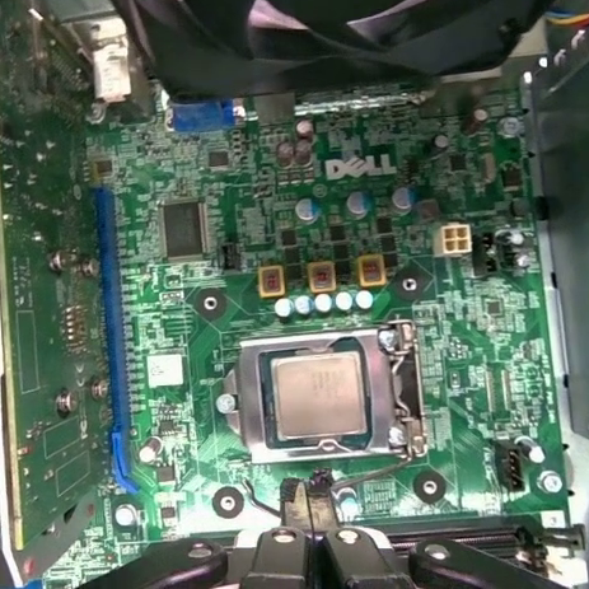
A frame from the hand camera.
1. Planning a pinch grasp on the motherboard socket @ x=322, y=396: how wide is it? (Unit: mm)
Just about 46 millimeters.
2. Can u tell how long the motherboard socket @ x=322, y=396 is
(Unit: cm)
I'd guess 6.8 centimeters.
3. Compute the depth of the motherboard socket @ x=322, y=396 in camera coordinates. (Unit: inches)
7.2 inches or so.
